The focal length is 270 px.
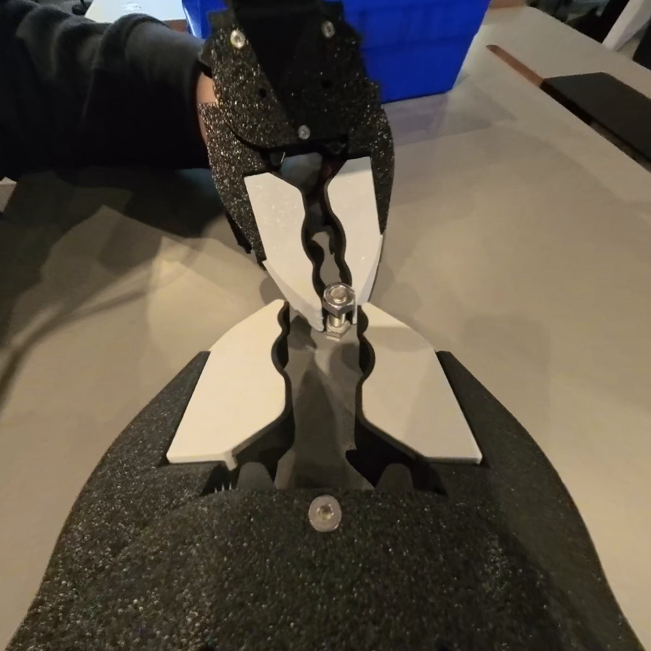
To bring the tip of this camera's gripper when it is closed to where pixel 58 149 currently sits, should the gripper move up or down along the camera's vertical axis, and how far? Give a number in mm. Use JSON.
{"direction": "up", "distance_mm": 139}

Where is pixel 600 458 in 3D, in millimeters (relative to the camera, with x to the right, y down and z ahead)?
(143, 69, 142)

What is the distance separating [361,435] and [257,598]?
40mm

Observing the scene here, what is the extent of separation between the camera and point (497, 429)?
0.067m

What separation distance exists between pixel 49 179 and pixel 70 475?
27.0cm

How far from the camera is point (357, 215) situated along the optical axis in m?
0.150

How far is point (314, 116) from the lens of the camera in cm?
13.0

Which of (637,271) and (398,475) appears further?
(637,271)

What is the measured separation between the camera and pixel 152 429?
0.220 ft

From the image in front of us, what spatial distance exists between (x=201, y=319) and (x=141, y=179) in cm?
17.3

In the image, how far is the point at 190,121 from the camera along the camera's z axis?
188 millimetres

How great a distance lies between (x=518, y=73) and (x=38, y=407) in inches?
23.86

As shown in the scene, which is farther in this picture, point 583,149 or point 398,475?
point 583,149

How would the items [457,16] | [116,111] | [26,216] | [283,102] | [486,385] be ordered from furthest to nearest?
[457,16] > [26,216] > [116,111] > [486,385] > [283,102]

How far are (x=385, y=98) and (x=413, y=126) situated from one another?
0.183 ft

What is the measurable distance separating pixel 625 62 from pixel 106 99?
0.645m

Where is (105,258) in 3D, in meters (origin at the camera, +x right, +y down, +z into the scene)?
(-0.166, -0.051, 0.206)

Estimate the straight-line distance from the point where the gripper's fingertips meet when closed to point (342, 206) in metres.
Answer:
0.055

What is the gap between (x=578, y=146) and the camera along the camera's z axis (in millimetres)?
283

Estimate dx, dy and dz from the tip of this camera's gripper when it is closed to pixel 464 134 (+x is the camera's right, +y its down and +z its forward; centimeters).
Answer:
(14.9, -19.5, 15.0)

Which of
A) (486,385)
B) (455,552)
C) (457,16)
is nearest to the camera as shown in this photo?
(455,552)

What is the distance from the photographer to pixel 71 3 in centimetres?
217.5

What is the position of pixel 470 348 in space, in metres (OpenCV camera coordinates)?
(0.092, 0.014, 0.173)

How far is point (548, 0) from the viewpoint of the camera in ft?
8.685

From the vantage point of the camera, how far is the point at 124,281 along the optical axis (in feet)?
0.643

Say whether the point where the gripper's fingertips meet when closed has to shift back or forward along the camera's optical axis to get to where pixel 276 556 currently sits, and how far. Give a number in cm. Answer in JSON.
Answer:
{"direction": "back", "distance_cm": 9.9}

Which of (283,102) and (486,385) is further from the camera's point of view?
(486,385)
